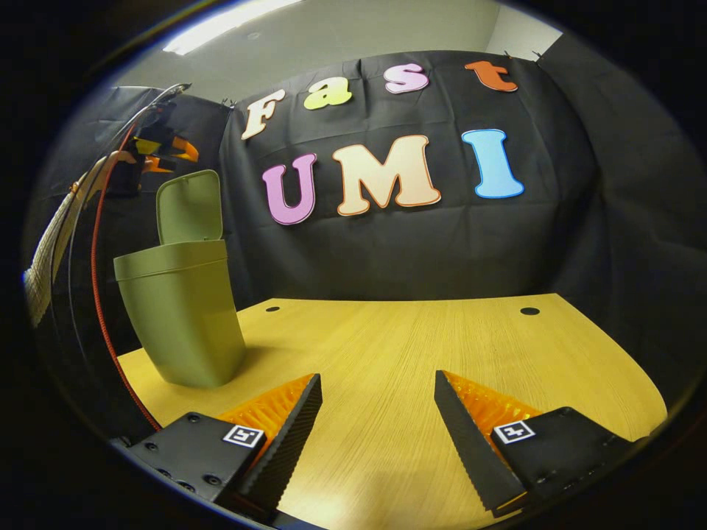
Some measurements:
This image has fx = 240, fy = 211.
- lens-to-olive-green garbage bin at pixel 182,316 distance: 29.2 cm
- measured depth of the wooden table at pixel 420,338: 45.3 cm
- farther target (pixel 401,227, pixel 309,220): pixel 309,220
